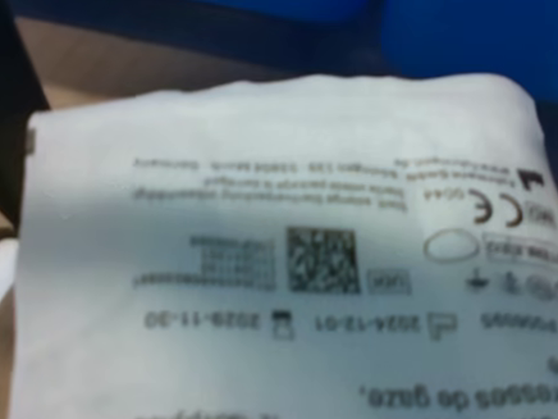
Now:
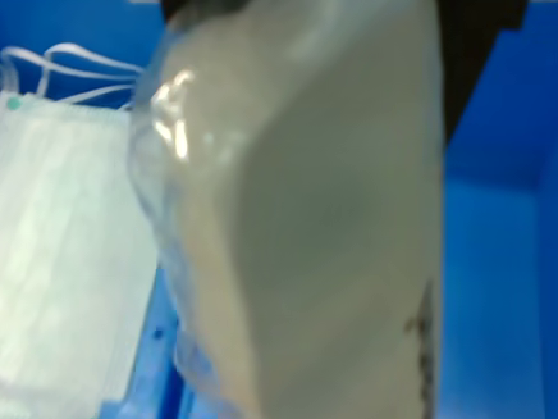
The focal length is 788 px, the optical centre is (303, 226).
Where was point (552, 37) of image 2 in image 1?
out of view
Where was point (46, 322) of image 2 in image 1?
out of view
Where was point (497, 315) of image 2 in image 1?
out of view
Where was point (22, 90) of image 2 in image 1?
out of view
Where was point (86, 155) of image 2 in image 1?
out of view
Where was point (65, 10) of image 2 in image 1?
out of view
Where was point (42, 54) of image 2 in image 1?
out of view
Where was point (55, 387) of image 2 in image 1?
out of view
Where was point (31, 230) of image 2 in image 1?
out of view
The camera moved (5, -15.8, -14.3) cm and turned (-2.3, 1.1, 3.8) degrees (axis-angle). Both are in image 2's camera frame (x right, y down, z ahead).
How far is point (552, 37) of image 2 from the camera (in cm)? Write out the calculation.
Match in image 1: out of view, so can't triangulate
Estimated depth ≈ 33.9 cm
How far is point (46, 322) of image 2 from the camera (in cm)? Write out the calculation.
Match in image 1: out of view, so can't triangulate
Estimated depth ≈ 32.9 cm
